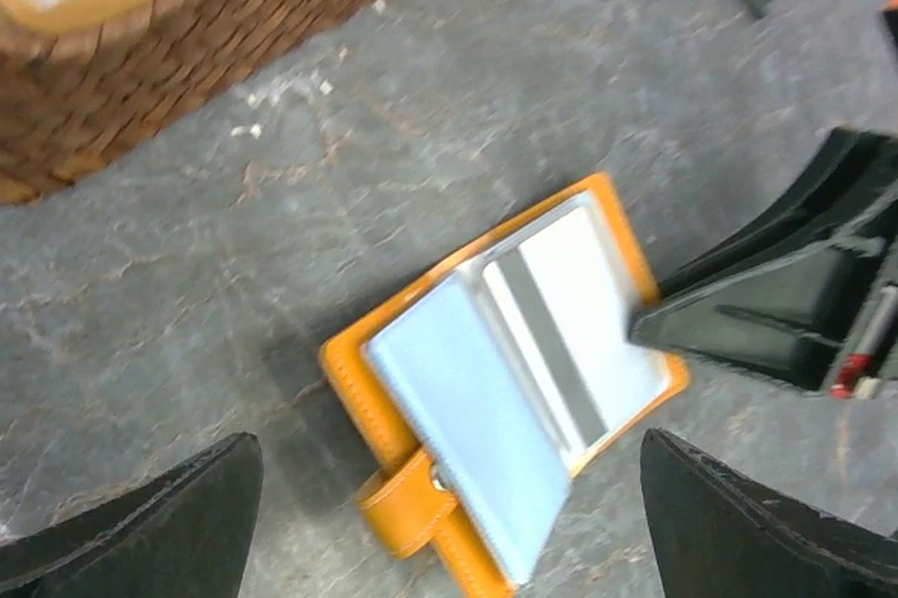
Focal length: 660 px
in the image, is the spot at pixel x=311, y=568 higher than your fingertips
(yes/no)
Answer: no
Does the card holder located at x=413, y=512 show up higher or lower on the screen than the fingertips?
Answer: lower
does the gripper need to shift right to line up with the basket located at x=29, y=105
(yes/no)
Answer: no
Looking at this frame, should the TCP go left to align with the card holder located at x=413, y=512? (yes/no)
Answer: yes
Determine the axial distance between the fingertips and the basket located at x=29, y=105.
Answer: 3.6 cm
